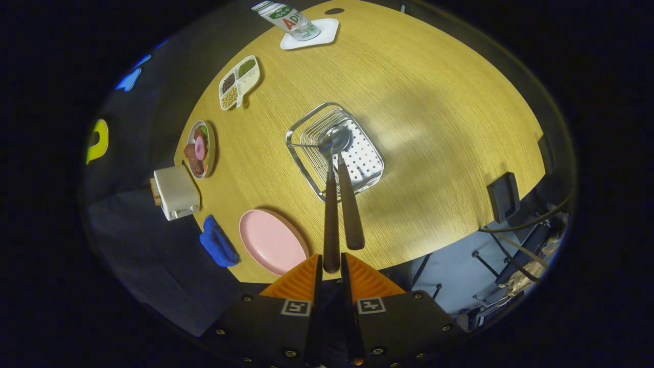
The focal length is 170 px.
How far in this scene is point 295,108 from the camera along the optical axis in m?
0.28

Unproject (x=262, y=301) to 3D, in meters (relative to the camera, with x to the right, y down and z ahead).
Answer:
(-0.036, 0.066, 0.063)

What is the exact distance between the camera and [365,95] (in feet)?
0.77

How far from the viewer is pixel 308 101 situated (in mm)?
269

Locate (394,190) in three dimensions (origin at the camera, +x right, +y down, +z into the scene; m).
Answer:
(0.104, 0.000, 0.262)

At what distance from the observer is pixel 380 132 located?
24.4 cm

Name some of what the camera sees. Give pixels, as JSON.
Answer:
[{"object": "wire cutlery holder", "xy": [334, 150]}]

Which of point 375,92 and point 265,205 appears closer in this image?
point 375,92

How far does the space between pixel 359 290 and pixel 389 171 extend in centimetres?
21.5

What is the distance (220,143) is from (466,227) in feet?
2.05

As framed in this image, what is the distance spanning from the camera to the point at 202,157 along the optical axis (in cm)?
39.6

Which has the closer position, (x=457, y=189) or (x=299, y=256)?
(x=457, y=189)

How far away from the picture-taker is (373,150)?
25.0cm

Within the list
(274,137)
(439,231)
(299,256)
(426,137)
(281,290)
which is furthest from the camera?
(299,256)

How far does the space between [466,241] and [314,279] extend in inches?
45.90

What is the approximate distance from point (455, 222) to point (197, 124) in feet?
2.53

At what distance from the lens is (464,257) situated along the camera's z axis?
2.616 feet

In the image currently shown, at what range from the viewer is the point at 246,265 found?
19.42 inches
